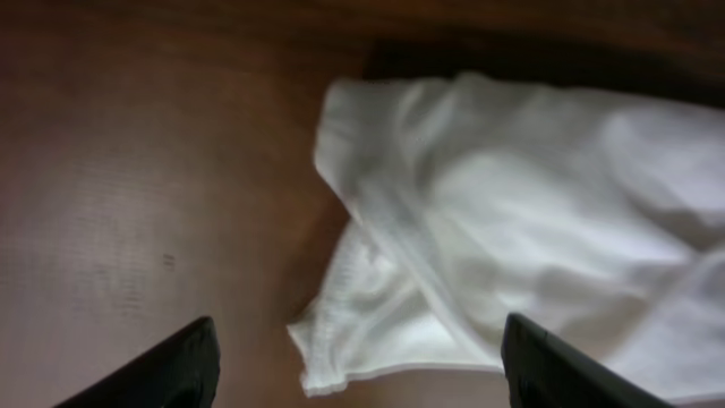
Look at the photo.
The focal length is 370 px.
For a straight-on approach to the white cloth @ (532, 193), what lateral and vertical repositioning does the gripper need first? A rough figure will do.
Right: 56 mm, up: 23 mm.
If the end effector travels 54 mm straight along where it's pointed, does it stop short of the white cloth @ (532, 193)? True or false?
False.
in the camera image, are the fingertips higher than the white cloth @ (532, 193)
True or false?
False.
